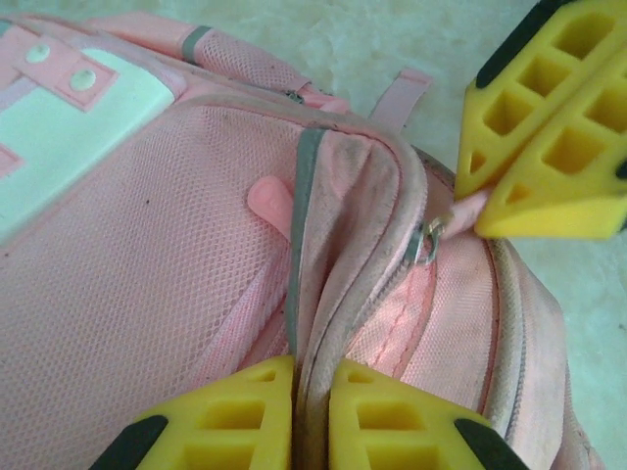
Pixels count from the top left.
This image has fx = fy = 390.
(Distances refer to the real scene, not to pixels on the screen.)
Input: Estimate the distance that separates the spot at pixel (394,206) and the spot at pixel (521,249). Answer in a sentence.
Output: In the real scene, the spot at pixel (394,206) and the spot at pixel (521,249) are separated by 195 mm, point to point.
Input: What distance is the spot at pixel (172,244) from the camera at? Answer in a sentence.
Output: The spot at pixel (172,244) has a depth from the camera of 123 mm.
Input: From where this photo was taken, how far away is the spot at pixel (453,148)? Answer in a sentence.
Output: The camera is separated from the spot at pixel (453,148) by 288 mm.
Input: Give the 3D distance separating the spot at pixel (453,148) and the spot at pixel (557,200). Answer in a sentence.
Output: From the spot at pixel (453,148) to the spot at pixel (557,200) it is 208 mm.
Input: Depth of the spot at pixel (521,249) from the viewer? Answer in a sentence.
Output: The spot at pixel (521,249) sits 248 mm from the camera.
Input: What distance is the spot at pixel (335,160) from the camera at? Answer in a sentence.
Output: In this image, the depth of the spot at pixel (335,160) is roughly 108 mm.
